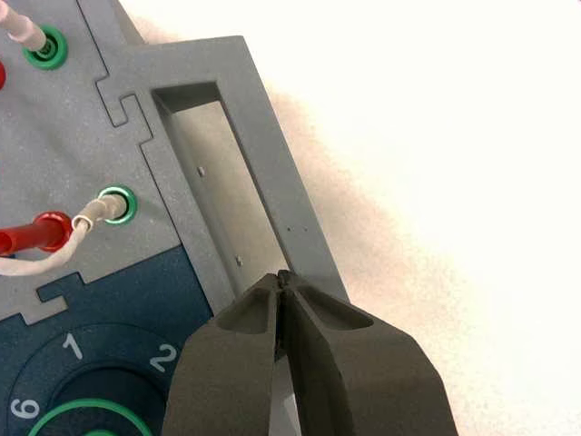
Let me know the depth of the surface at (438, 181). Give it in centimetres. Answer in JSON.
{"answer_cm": 23.1}

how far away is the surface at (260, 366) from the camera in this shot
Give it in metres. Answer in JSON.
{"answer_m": 0.073}

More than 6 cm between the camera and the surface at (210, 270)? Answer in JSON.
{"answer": true}

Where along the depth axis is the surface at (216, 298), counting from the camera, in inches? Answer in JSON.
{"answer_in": 5.1}

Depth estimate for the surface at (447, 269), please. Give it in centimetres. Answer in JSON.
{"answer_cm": 23.6}

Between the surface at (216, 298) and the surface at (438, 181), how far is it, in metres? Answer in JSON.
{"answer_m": 0.157}

